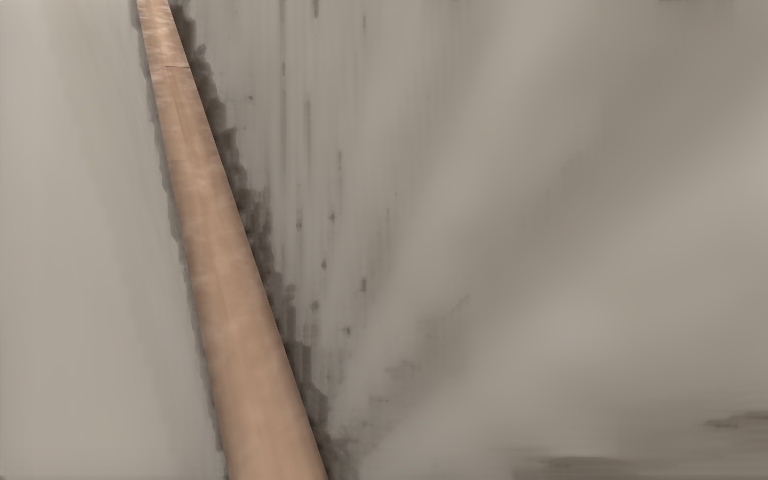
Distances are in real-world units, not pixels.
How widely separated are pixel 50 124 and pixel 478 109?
0.393 ft

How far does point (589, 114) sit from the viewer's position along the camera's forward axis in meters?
0.063

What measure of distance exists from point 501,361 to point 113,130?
0.741 feet

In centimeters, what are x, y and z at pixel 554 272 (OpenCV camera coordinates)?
(4.1, 0.8, 7.7)

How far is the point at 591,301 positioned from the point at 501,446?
6.5 cm

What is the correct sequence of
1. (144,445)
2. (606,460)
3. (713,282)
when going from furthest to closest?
1. (144,445)
2. (606,460)
3. (713,282)

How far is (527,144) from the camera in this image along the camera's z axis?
0.076 meters

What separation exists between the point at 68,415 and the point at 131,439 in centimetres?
4.1

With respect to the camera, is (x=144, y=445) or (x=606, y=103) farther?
(x=144, y=445)

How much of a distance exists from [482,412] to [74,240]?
13.4 cm

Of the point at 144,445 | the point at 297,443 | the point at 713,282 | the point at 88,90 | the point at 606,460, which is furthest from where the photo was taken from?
the point at 297,443

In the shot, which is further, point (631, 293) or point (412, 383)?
point (412, 383)

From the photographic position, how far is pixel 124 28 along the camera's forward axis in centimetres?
40.6

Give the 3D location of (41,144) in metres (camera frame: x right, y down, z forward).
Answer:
(-0.087, -0.024, 0.082)

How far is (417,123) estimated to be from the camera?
0.358 ft

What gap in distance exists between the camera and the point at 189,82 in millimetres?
896

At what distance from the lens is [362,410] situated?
0.731 feet

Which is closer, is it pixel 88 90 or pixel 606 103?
pixel 606 103

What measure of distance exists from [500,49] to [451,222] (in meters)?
0.049

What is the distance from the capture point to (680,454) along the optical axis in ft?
0.203

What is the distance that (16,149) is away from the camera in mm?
69

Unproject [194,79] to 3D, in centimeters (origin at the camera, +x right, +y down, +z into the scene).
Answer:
(-52.3, -44.3, 89.3)

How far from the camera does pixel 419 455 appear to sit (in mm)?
160
